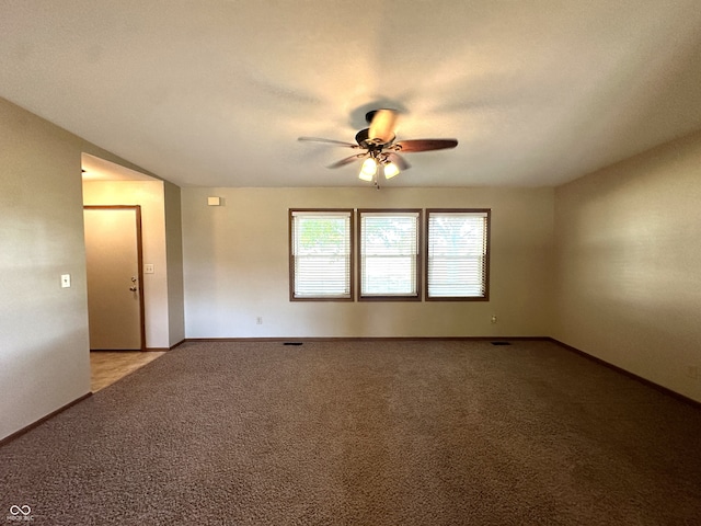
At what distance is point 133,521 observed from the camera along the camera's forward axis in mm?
1459

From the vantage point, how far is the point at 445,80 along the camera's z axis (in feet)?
6.55

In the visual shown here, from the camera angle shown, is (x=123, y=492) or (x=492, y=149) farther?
(x=492, y=149)

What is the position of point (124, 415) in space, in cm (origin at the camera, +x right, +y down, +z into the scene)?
(-198, 134, 245)

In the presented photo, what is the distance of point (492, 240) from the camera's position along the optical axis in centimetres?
448

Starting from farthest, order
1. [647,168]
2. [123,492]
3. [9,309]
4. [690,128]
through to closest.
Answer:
[647,168]
[690,128]
[9,309]
[123,492]

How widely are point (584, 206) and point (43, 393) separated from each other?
632 centimetres

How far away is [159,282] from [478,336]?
4949mm

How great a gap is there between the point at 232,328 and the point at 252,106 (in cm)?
340

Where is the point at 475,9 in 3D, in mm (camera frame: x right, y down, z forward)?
(669, -1353, 1492)

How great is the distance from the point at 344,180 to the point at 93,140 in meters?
2.81

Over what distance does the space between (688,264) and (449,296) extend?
252cm

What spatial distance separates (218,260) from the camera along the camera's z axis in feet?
14.7

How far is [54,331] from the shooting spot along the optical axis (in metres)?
2.46

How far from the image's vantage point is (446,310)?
4.54 metres

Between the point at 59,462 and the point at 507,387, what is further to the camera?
the point at 507,387

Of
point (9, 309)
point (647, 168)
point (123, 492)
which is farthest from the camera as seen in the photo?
point (647, 168)

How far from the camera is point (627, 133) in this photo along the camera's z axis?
8.72ft

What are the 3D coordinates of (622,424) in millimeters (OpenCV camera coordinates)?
(2233, 1326, 2295)

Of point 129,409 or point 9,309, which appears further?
point 129,409

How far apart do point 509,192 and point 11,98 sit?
5595 mm

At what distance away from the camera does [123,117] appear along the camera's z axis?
95.7 inches

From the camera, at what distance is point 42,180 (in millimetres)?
2359
